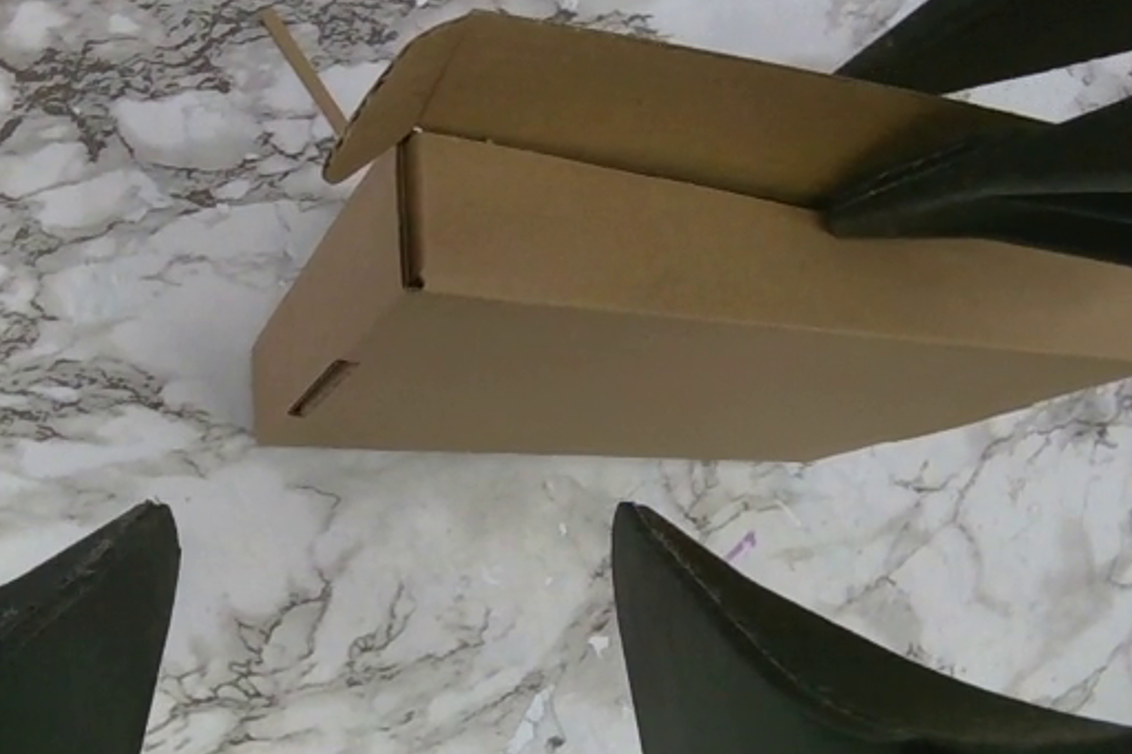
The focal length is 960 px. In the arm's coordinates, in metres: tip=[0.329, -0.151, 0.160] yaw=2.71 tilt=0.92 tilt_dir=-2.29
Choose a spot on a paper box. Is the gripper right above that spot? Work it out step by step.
Paper box: at (582, 290)
Going straight down, the gripper lands at: (237, 464)
Error right in the picture ~ 0.039 m
Error up in the picture ~ 0.039 m
Picture right, in the arm's axes = (cos(yaw), sin(yaw)) = (cos(2.71), sin(2.71)) = (-0.908, 0.418)
Picture up, in the arm's axes = (-sin(yaw), cos(yaw)) = (-0.418, -0.908)
Move = error right * picture right + error up * picture up = 0.039 * (-0.908, 0.418) + 0.039 * (-0.418, -0.908) = (-0.052, -0.019) m
Goal = tip + move = (0.329, -0.151) + (-0.052, -0.019) = (0.277, -0.170) m
Distance to move = sqrt((-0.052)**2 + (-0.019)**2) = 0.055 m
Lined up (within 0.02 m)? 0.055 >= 0.02, so no
